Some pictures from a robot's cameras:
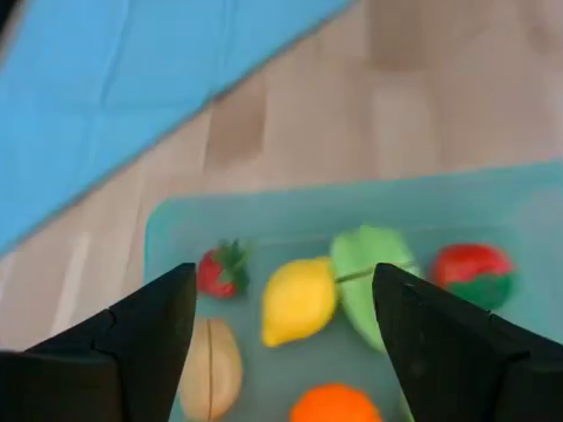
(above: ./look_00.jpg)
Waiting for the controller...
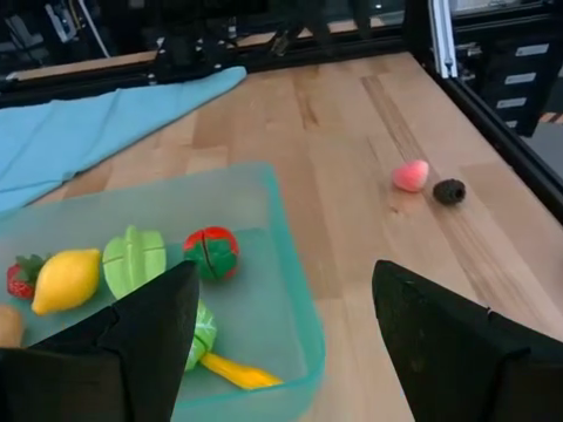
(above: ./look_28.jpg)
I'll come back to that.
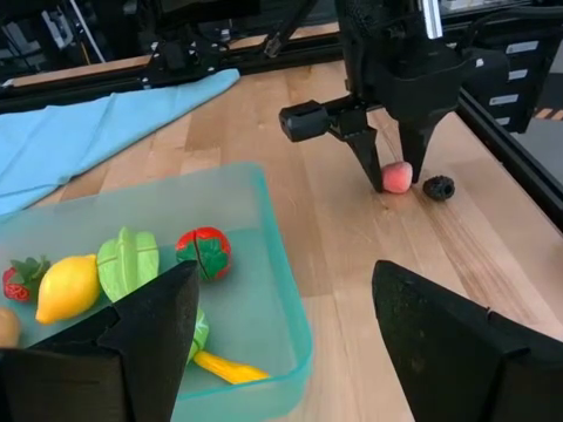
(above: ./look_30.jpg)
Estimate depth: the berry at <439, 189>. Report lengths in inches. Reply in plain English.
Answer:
13.5 inches or so.
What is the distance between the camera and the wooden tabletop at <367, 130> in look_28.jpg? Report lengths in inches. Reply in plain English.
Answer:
17.9 inches, roughly.
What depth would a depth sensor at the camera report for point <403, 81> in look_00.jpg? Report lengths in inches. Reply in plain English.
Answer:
13.3 inches from the camera.
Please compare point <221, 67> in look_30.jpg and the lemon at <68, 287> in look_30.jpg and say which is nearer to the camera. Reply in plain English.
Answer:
The lemon at <68, 287> in look_30.jpg is the nearer one.
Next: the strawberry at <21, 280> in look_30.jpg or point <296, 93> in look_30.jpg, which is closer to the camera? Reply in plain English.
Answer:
the strawberry at <21, 280> in look_30.jpg
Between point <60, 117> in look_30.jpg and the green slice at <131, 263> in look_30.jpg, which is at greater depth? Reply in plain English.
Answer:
Probably point <60, 117> in look_30.jpg.
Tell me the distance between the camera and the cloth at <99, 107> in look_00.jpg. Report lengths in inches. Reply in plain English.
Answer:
That's 13.2 inches.
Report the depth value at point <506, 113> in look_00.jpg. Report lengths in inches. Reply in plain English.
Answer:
I'd say 12.6 inches.
